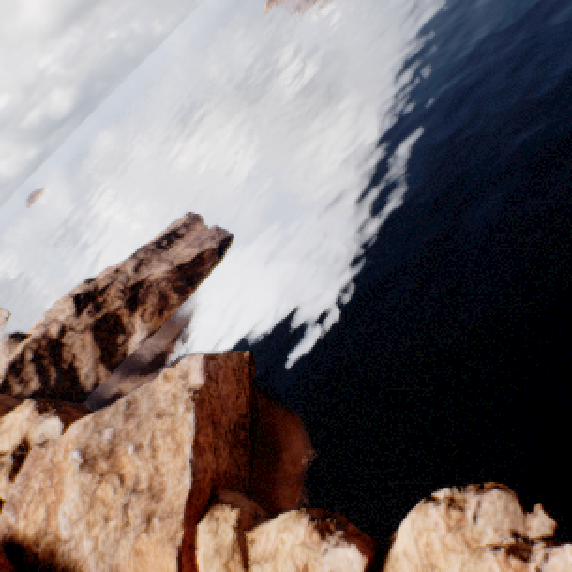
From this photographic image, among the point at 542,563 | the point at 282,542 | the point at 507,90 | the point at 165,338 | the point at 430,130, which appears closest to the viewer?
the point at 542,563

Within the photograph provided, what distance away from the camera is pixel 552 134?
49104 millimetres

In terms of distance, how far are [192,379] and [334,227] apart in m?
25.3

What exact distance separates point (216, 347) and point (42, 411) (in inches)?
850

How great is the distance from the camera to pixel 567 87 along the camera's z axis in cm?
5212

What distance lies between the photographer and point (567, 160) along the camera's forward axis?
45682 mm

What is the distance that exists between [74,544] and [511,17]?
7083cm

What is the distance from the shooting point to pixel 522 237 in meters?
43.4

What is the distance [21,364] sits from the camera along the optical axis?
8015 centimetres

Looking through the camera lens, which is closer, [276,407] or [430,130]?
[276,407]

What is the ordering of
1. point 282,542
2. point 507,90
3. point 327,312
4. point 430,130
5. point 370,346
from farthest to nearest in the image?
1. point 430,130
2. point 507,90
3. point 327,312
4. point 370,346
5. point 282,542

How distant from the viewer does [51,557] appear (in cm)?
5120

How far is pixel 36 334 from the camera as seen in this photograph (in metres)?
80.8

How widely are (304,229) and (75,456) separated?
34300 mm

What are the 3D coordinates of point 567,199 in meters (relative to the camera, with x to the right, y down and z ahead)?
(20.46, -6.25, 42.80)

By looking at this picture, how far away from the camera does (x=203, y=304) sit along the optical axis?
246 feet

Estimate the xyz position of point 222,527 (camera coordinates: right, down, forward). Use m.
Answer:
(-3.96, 15.21, 37.89)

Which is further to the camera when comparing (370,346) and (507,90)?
(507,90)

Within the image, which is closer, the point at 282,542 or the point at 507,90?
the point at 282,542

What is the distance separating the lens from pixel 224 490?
42.3m

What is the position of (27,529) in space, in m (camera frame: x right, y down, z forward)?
(-22.96, 21.72, 54.39)

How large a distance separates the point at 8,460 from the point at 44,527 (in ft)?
47.0

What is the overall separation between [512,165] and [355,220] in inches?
696
